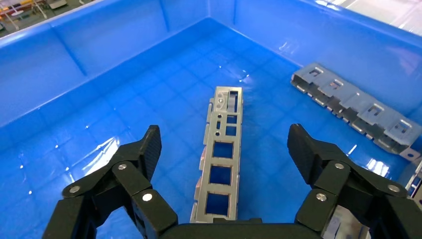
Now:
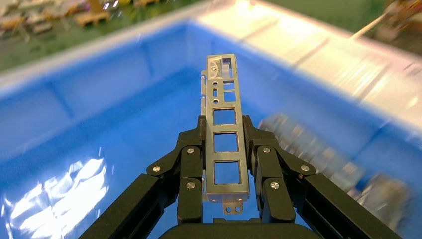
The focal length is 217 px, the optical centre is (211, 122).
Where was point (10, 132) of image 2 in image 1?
[20, 89]
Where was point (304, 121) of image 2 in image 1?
[345, 72]
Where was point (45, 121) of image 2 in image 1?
[56, 79]
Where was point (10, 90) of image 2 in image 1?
[15, 41]
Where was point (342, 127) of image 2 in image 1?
[398, 74]
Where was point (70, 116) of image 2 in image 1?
[81, 74]
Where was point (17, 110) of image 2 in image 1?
[25, 64]
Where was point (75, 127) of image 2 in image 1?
[88, 86]
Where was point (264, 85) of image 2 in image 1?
[297, 32]
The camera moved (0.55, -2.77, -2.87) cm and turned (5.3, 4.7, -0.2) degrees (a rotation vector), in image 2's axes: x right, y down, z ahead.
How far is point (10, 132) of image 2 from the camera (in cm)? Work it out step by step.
Match in image 1: (20, 89)
Lens distortion: small
Without the rotation = (20, 89) rotated by (-5.3, -4.7, 0.2) degrees = (-12, 107)
Parallax in y = 107 - 132 = -25 px
Pixels from centre = 107 - 122 = -15 px
Depth = (focal length · move down - pixels from centre · move ahead) / parallax = (217 · (-2.77) - (-15) · (-2.87)) / (-25) = (-601.09 - 43.05) / (-25) = -644.14 / (-25) = 25.8 cm
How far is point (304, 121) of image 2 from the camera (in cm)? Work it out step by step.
Match in image 1: (345, 72)
Lens distortion: small
Without the rotation = (345, 72) rotated by (-5.3, -4.7, 0.2) degrees = (320, 95)
Parallax in y = 95 - 121 = -26 px
Pixels from centre = 95 - 122 = -27 px
Depth = (focal length · move down - pixels from centre · move ahead) / parallax = (217 · (-2.77) - (-27) · (-2.87)) / (-26) = (-601.09 - 77.49) / (-26) = -678.58 / (-26) = 26.1 cm
